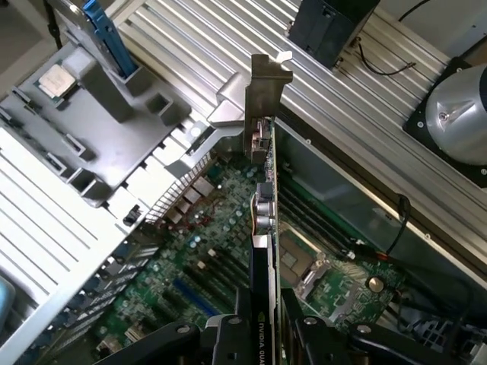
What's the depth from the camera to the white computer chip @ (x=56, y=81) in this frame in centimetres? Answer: 43.9 centimetres, roughly.
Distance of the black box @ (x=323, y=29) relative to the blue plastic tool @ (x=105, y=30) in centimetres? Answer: Straight line: 28.2 centimetres.
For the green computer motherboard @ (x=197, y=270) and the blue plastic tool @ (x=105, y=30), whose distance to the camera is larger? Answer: Farther: the green computer motherboard
